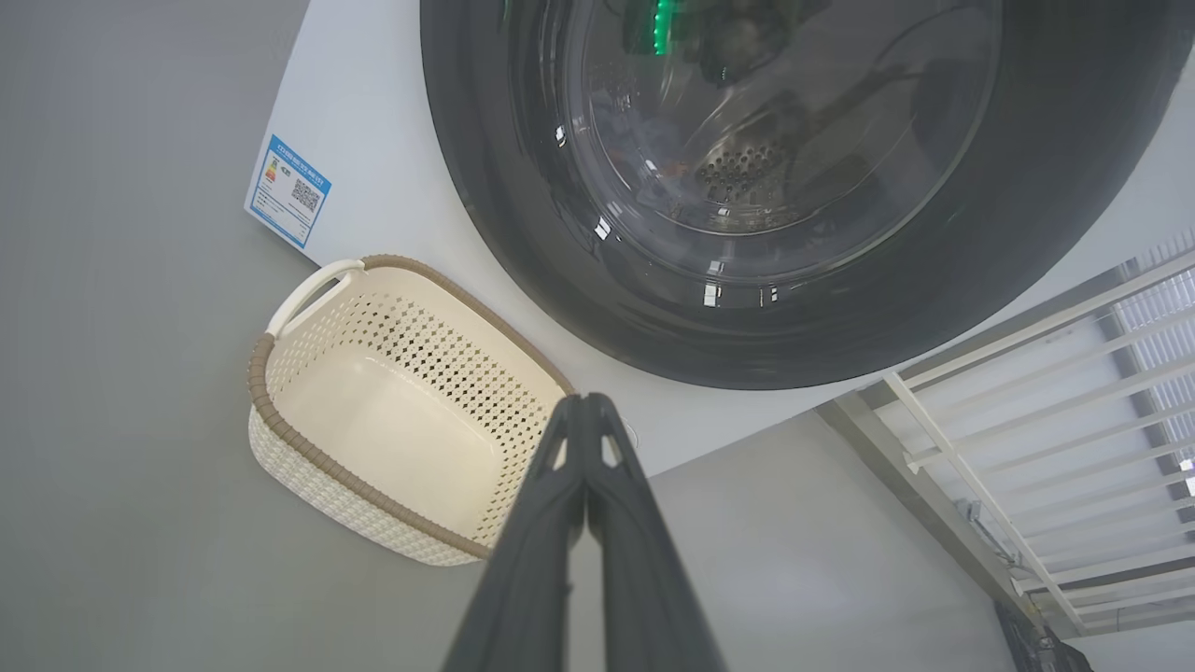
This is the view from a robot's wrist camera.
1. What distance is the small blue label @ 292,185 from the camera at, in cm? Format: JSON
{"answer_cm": 43}
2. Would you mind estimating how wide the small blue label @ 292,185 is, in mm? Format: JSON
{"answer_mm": 70}
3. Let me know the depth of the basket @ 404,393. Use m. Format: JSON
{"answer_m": 0.51}
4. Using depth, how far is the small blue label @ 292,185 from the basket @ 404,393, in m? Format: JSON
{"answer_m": 0.24}
